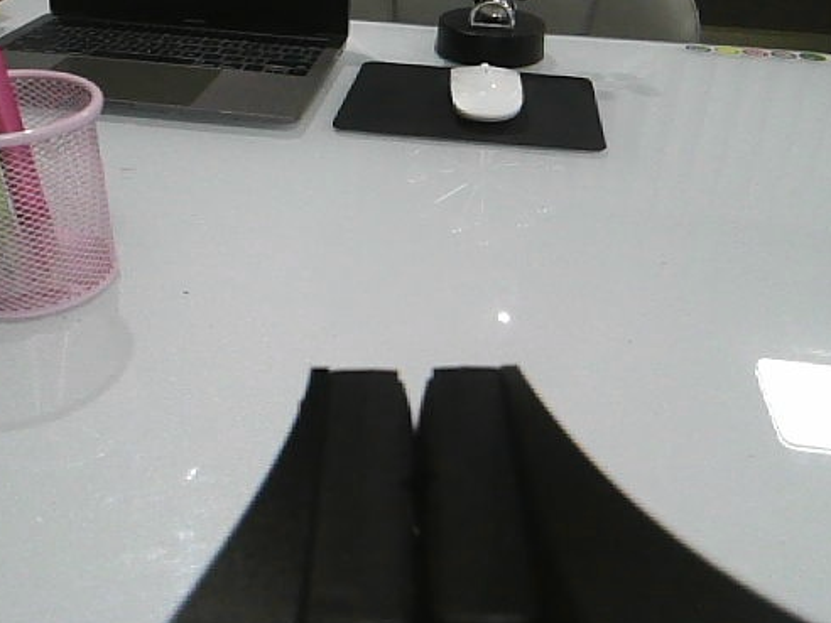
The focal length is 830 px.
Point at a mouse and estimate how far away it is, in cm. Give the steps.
Pixel: (487, 92)
Edges: (451, 92), (521, 92)
Span in the image = 521 - 451 = 70 px
True span: about 5.5 cm
Distance = focal length * true span / span in the image = 830 * 5.5 / 70 = 65.2 cm
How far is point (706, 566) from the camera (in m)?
0.07
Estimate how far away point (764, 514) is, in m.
0.33
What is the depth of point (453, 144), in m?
0.62
